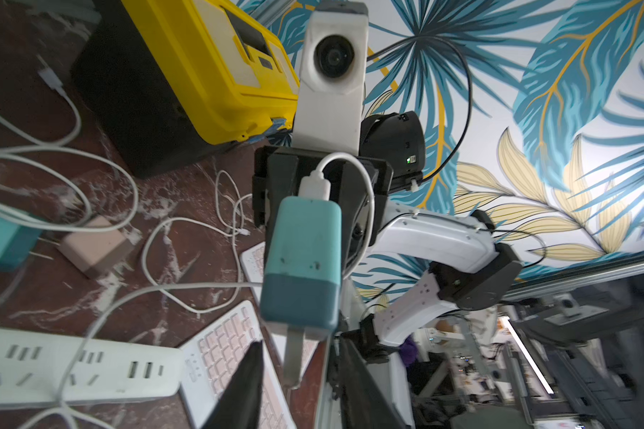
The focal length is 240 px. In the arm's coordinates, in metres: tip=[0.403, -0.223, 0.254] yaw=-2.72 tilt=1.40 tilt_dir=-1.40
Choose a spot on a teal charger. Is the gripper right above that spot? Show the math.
Teal charger: pixel (301, 283)
Spot straight below the gripper: (58, 408)
Gap right in the picture ≈ -0.023 m (as if seen from straight overhead; perspective puts the point's pixel right of the landing spot)
Gap up in the picture ≈ 0.012 m
Picture right, in the arm's axes = (cos(yaw), sin(yaw)) = (cos(-2.72), sin(-2.72)) = (-0.912, -0.409)
Picture up, in the arm's axes = (-sin(yaw), cos(yaw)) = (0.409, -0.912)
Move = gap right × picture right + gap up × picture up = -0.023 × (-0.912, -0.409) + 0.012 × (0.409, -0.912) = (0.026, -0.002) m
Target = tip + move = (0.403, -0.223) + (0.026, -0.002) = (0.429, -0.225) m
Length of the move = √(0.026² + (-0.002)²) = 0.026 m
Lined up (within 0.02 m)? 0.026 ≥ 0.02, so no
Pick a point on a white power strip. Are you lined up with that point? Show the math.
White power strip: pixel (37, 358)
Spot straight below the gripper: (58, 408)
Gap right in the picture ≈ -0.031 m
Gap up in the picture ≈ 0.024 m
Picture right, in the arm's axes = (cos(yaw), sin(yaw)) = (cos(-2.72), sin(-2.72)) = (-0.912, -0.409)
Picture up, in the arm's axes = (-sin(yaw), cos(yaw)) = (0.409, -0.912)
Move = gap right × picture right + gap up × picture up = -0.031 × (-0.912, -0.409) + 0.024 × (0.409, -0.912) = (0.038, -0.009) m
Target = tip + move = (0.403, -0.223) + (0.038, -0.009) = (0.441, -0.232) m
Length of the move = √(0.038² + (-0.009)²) = 0.039 m
Lined up (within 0.02 m)? 0.039 ≥ 0.02, so no
